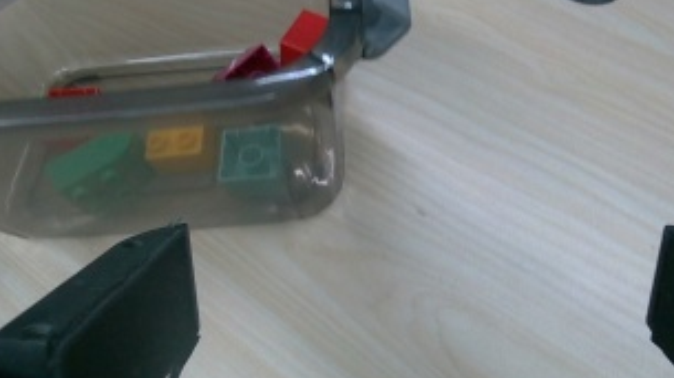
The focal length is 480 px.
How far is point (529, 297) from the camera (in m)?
0.243
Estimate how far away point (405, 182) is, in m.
0.275
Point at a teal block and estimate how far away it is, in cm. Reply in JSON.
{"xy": [250, 173], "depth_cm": 20.2}
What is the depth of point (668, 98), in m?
0.292
